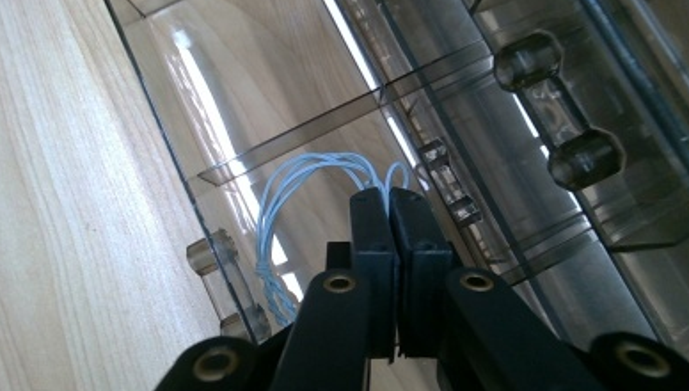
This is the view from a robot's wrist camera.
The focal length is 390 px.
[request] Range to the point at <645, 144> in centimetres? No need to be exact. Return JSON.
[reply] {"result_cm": 7}
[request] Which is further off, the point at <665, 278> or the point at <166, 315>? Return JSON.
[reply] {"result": "point at <166, 315>"}
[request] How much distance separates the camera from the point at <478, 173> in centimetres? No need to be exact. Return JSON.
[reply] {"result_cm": 17}
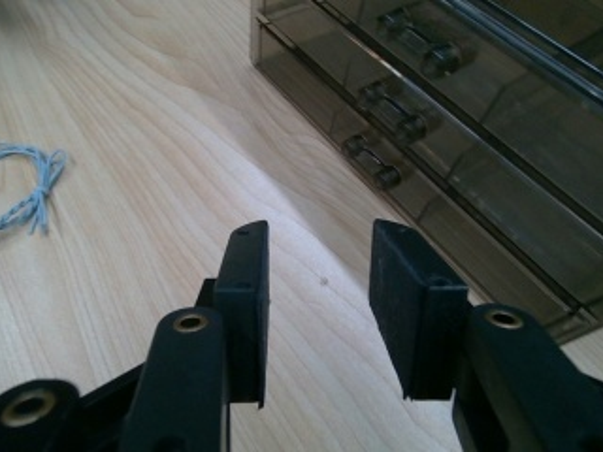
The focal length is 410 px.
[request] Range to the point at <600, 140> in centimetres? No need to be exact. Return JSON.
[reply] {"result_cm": 13}
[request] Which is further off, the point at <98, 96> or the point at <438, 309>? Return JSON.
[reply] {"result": "point at <98, 96>"}
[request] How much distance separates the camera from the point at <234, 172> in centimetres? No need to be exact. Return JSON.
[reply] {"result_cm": 22}
